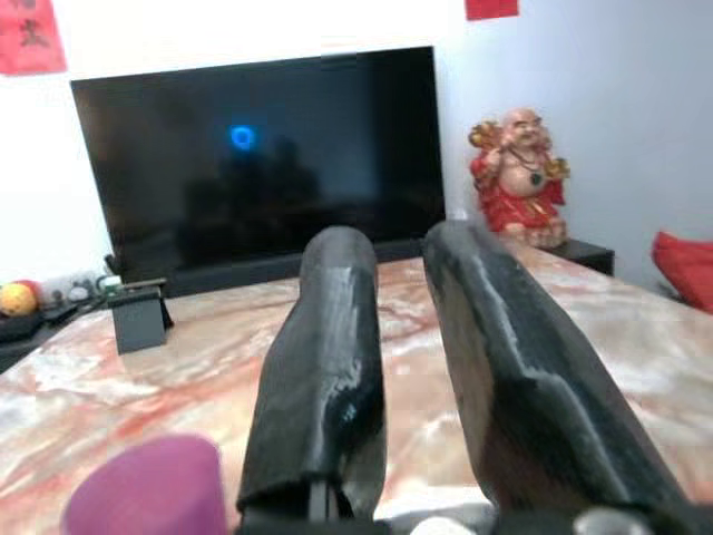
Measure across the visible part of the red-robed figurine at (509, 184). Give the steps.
Real span ≈ 30.5 cm
Opposite edges: (478, 192), (568, 170)
Apparent span = √((568 − 478)² + (192 − 170)²) = 93 px
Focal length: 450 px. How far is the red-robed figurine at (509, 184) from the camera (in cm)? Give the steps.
Distance = focal length × real span ÷ apparent span = 450 × 30.5 ÷ 93 = 147.6 cm
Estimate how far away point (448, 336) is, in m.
0.090
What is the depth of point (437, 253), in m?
0.094
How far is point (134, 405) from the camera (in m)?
0.462
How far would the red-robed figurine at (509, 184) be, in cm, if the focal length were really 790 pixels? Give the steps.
Distance = focal length × real span ÷ apparent span = 790 × 30.5 ÷ 93 = 259.1 cm
